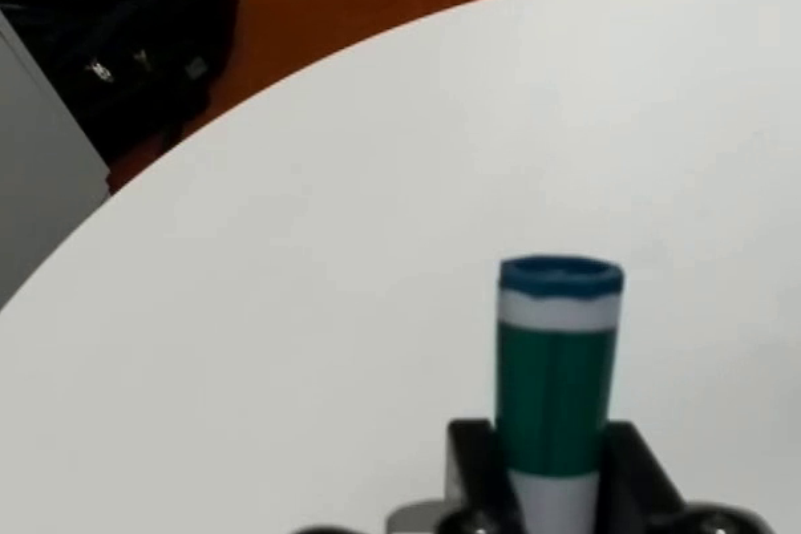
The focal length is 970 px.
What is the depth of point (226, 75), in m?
1.485
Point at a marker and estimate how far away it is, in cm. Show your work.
Position in the image: (557, 381)
Opposite edges: (498, 432), (599, 444)
Apparent size = √((599 − 498)² + (444 − 432)²) = 102 px
True size ≈ 1.6 cm
Distance from the camera = focal length × true size / apparent size = 970 × 1.6 / 102 = 15.2 cm
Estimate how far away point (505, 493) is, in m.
0.140
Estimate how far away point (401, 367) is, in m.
0.366
